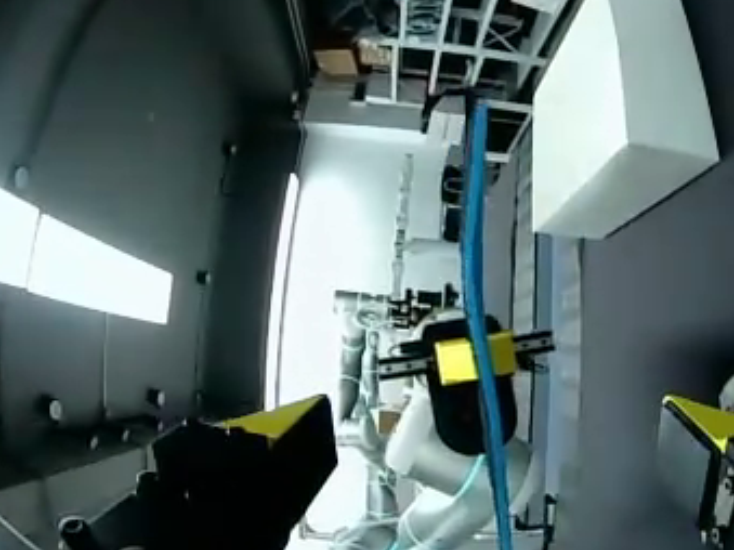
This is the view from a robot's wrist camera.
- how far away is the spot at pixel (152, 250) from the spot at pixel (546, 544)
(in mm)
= 3679
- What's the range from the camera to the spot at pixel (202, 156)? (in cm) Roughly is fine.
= 442
